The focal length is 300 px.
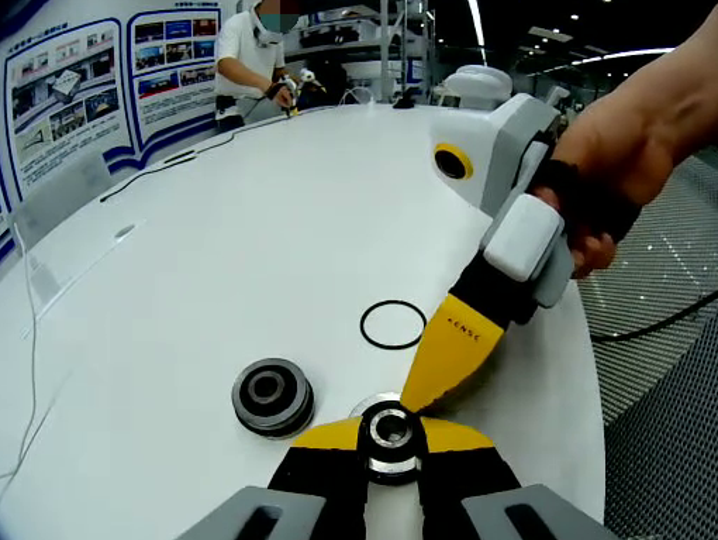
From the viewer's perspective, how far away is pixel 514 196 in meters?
0.113

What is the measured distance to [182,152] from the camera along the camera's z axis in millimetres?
885

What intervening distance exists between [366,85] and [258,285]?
8.364 feet

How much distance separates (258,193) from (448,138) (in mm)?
330

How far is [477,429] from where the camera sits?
129 mm

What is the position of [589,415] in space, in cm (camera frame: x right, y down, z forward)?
(13.0, 8.3, 11.8)

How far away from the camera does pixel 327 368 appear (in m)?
0.170

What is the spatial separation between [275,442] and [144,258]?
0.976 ft

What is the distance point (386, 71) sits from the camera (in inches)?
77.14

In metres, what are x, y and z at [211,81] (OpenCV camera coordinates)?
(-1.337, -1.660, 2.019)

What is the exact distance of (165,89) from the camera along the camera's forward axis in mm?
1655

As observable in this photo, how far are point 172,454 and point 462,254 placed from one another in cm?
26.7

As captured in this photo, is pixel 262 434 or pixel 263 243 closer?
pixel 262 434

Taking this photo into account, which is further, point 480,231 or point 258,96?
point 258,96

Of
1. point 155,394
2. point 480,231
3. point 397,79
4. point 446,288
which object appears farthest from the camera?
point 397,79

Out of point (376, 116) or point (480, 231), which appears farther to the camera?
point (376, 116)

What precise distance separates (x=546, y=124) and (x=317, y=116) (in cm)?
116.4

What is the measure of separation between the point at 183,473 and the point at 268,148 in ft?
2.297

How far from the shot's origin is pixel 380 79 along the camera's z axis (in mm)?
2145

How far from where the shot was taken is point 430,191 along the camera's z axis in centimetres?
37.5

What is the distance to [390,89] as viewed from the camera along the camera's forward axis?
2.186 m

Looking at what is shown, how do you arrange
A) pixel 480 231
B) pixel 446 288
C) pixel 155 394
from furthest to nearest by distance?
pixel 480 231
pixel 446 288
pixel 155 394

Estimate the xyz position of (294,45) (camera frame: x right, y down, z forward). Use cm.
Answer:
(-62.0, -198.4, 206.6)
